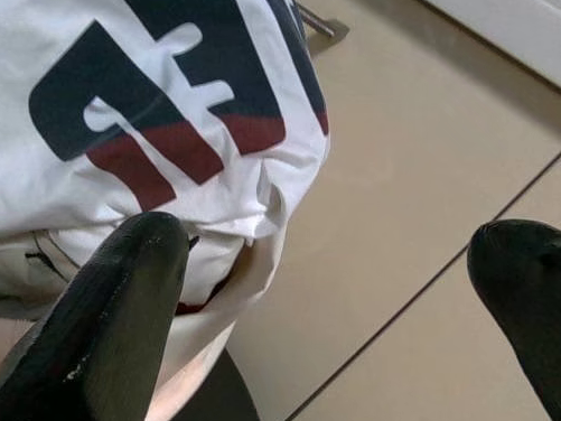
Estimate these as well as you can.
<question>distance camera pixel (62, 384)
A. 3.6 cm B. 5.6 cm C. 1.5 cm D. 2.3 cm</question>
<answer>B.</answer>
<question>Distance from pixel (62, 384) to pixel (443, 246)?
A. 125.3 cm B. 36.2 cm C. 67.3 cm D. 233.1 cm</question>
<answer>B.</answer>
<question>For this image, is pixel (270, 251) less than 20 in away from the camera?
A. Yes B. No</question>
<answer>A.</answer>
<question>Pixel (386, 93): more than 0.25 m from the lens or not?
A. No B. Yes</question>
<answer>B.</answer>
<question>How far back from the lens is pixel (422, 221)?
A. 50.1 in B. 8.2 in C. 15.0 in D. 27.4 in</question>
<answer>C.</answer>
